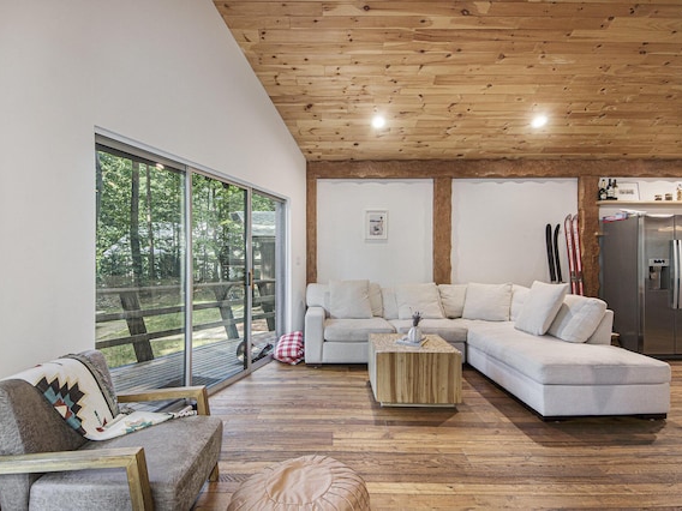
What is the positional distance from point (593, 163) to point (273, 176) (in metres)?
4.45

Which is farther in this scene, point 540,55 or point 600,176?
point 600,176

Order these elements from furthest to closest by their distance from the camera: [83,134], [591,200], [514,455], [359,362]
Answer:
1. [591,200]
2. [359,362]
3. [514,455]
4. [83,134]

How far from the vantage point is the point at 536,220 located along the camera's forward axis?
5209 millimetres

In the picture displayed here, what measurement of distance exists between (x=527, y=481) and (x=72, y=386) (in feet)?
7.84

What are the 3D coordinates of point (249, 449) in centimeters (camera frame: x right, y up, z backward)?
(-60, -126, -231)

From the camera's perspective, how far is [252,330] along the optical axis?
12.9ft

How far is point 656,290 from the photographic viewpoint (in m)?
4.44

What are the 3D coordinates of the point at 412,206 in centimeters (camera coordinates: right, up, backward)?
(104, 71, -529)

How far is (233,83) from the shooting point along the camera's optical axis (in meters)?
3.32

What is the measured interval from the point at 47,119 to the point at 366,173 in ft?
13.0

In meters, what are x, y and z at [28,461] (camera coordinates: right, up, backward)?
(-1.11, -0.73, -1.24)

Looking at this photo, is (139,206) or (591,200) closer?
(139,206)

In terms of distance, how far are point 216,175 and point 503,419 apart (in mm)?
3134

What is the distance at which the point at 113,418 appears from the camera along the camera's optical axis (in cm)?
173

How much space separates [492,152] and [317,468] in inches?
188

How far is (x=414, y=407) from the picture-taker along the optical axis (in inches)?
120

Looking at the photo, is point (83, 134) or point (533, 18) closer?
point (83, 134)

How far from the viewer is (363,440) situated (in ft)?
8.04

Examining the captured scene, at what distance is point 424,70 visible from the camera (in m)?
3.58

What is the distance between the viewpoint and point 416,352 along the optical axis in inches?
117

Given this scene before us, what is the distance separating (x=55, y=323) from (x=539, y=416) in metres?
3.31

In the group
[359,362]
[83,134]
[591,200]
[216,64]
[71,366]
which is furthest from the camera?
[591,200]
